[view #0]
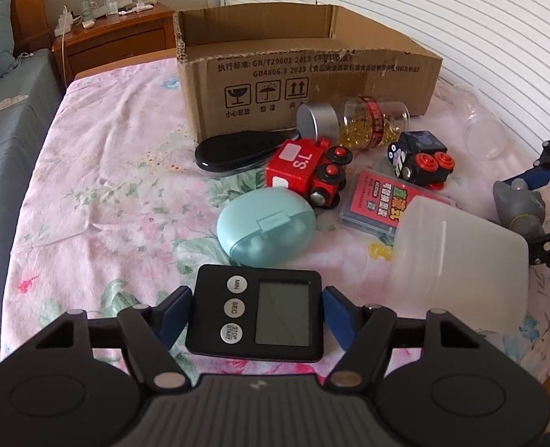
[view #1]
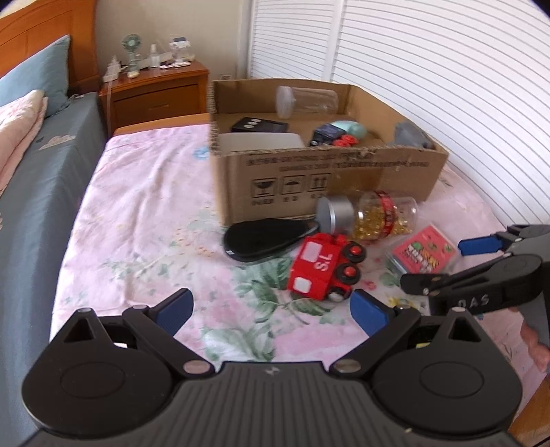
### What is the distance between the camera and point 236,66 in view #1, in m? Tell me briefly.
That's 1.288 meters.

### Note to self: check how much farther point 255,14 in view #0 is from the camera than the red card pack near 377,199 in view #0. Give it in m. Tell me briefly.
My estimate is 0.161 meters.

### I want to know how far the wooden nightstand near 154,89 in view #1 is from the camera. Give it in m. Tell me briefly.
Its depth is about 0.854 meters.

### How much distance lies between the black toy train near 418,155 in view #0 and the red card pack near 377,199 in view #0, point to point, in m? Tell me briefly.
Close to 0.054 meters.

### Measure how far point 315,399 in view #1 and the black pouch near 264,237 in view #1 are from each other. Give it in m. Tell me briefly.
Estimated: 0.169 meters.

